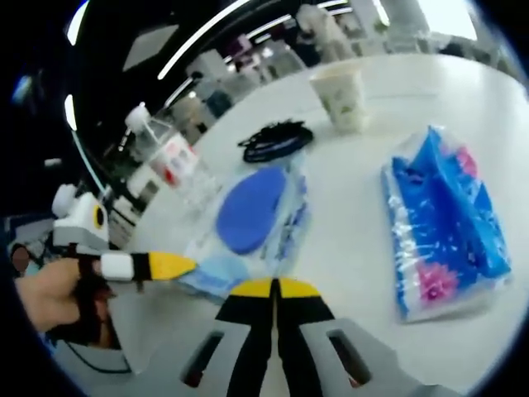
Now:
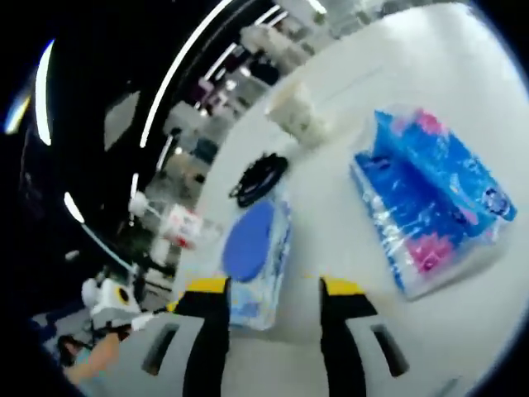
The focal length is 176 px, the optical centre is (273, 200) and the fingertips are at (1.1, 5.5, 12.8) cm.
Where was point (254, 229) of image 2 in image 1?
[258, 196]
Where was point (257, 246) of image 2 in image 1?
[260, 218]
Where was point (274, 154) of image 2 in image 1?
[301, 123]
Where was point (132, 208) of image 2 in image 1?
[131, 122]
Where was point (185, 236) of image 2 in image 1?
[174, 169]
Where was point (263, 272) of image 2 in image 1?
[264, 250]
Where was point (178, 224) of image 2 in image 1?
[172, 154]
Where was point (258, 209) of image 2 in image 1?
[266, 174]
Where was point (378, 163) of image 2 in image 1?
[410, 176]
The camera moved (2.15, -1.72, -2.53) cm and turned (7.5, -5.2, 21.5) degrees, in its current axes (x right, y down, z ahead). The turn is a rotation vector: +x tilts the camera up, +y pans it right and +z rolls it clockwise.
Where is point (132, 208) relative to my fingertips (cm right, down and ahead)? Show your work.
In image 1: (131, 122)
Lens distortion: too large to triangulate
Depth ≈ 18.8 cm
Right of the camera ≈ -19.8 cm
Down from the camera ≈ 1.1 cm
From the fingertips = (right, down, depth) − fingertips = (-19.8, 1.1, 18.8) − (1.1, 5.5, 12.8) = (-20.9, -4.4, 6.0) cm
Between the fingers? no
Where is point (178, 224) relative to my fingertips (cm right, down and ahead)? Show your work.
In image 1: (172, 154)
Lens distortion: too large to triangulate
Depth ≈ 21.8 cm
Right of the camera ≈ -13.2 cm
Down from the camera ≈ 3.3 cm
From the fingertips = (right, down, depth) − fingertips = (-13.2, 3.3, 21.8) − (1.1, 5.5, 12.8) = (-14.3, -2.2, 9.0) cm
Between the fingers? no
